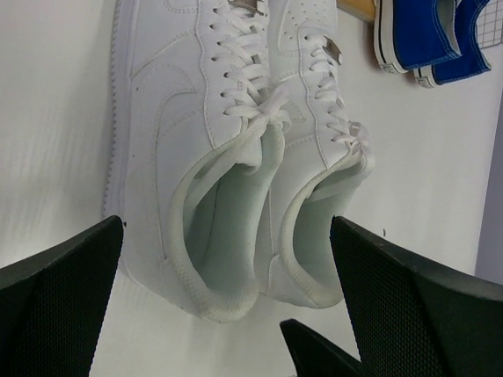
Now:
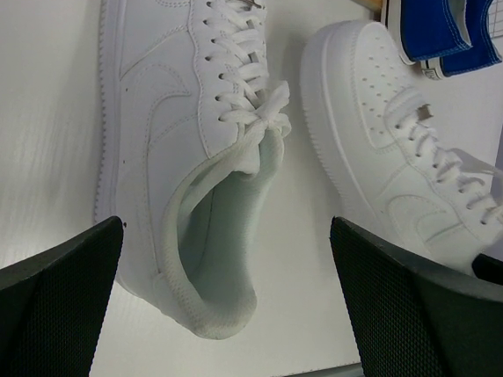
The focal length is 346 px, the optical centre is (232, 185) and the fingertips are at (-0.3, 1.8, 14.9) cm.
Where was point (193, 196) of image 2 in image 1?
[199, 189]
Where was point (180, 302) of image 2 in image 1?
[185, 286]
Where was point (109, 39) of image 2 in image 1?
[121, 43]
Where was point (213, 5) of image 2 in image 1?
[219, 12]
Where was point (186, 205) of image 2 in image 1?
[192, 197]
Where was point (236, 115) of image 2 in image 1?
[240, 110]
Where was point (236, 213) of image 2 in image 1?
[239, 206]
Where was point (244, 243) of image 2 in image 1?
[246, 236]
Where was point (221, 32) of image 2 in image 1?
[226, 36]
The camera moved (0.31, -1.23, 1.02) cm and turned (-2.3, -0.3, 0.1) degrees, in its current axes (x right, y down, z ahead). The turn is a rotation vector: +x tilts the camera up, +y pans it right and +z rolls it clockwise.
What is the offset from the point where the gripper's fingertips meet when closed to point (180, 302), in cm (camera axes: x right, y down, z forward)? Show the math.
Match in image 1: (185, 286)
Lens distortion: small
Without the rotation = (185, 286) rotated by (2.3, 0.3, -0.1) degrees = (188, 271)
Shift in y = 271 - 302 = -31 px
Pixels from centre = 271 - 185 = 86 px
Depth = (focal length * move down - pixels from centre * move ahead) / shift = (346 * (-1.23) - 86 * 1.02) / (-31) = (-425.58 - 87.72) / (-31) = -513.3 / (-31) = 16.6 cm
Right of the camera = (x - centre x) * depth / focal length = (180 - 232) * 16.6 / 346 = -2.5 cm
Down from the camera = (y - centre y) * depth / focal length = (302 - 185) * 16.6 / 346 = 5.6 cm
Offset = (right, down, depth) - fingertips = (-2.5, 5.6, 16.6) - (-0.3, 1.8, 14.9) = (-2.2, 3.8, 1.7) cm
Between the fingers? no
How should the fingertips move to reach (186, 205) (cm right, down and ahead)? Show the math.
Match in image 1: (192, 197)
Lens distortion: small
Without the rotation = (192, 197) rotated by (2.3, 0.3, -0.1) degrees = (194, 183)
Shift in y = 183 - 205 = -22 px
Pixels from centre = 183 - 185 = -2 px
Depth = (focal length * move down - pixels from centre * move ahead) / shift = (346 * (-1.23) - (-2) * 1.02) / (-22) = (-425.58 - (-2.04)) / (-22) = -423.54 / (-22) = 19.3 cm
Right of the camera = (x - centre x) * depth / focal length = (186 - 232) * 19.3 / 346 = -2.6 cm
Down from the camera = (y - centre y) * depth / focal length = (205 - 185) * 19.3 / 346 = 1.1 cm
Offset = (right, down, depth) - fingertips = (-2.6, 1.1, 19.3) - (-0.3, 1.8, 14.9) = (-2.3, -0.7, 4.4) cm
Between the fingers? no
